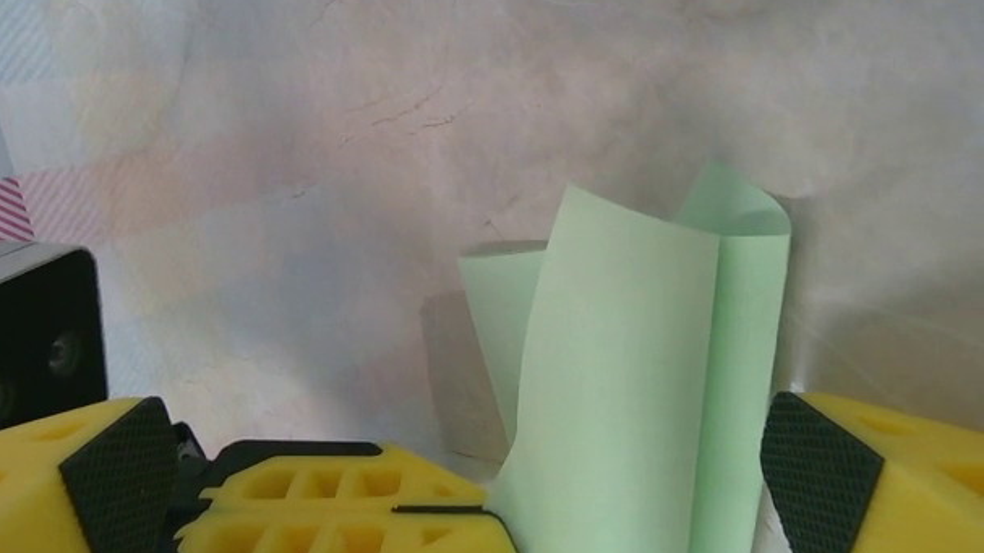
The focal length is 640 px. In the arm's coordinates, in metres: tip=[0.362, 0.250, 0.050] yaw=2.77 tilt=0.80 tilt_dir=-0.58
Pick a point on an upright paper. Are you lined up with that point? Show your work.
Upright paper: at (644, 412)
Spot straight below the gripper: (557, 367)
Offset right in the picture ≈ 0.017 m
Offset up in the picture ≈ -0.001 m
Picture right, in the arm's axes = (cos(yaw), sin(yaw)) = (cos(2.77), sin(2.77)) = (-0.932, 0.363)
Picture up, in the arm's axes = (-sin(yaw), cos(yaw)) = (-0.363, -0.932)
Move = offset right × picture right + offset up × picture up = 0.017 × (-0.932, 0.363) + (-0.001) × (-0.363, -0.932) = (-0.015, 0.007) m
Goal = tip + move = (0.362, 0.250) + (-0.015, 0.007) = (0.347, 0.257) m
Distance to move = √((-0.015)² + 0.007²) = 0.017 m
Lined up (within 0.02 m)? 0.017 < 0.02, so yes
